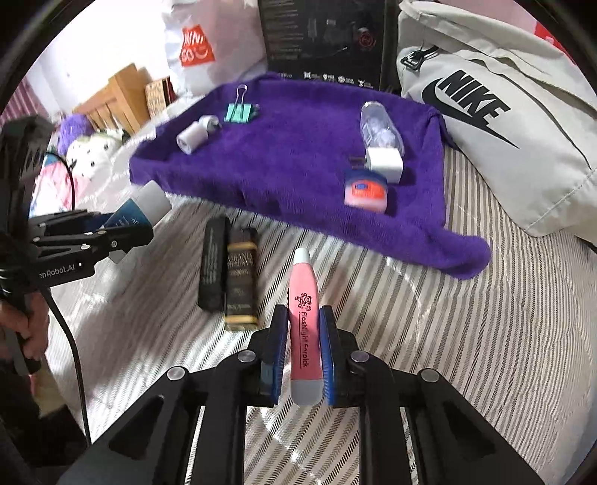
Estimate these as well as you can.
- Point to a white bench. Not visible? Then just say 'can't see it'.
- can't see it
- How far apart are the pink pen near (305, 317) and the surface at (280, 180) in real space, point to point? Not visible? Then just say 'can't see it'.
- Around 13.6 centimetres, point to point.
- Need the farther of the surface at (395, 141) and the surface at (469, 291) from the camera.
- The surface at (395, 141) is more distant.
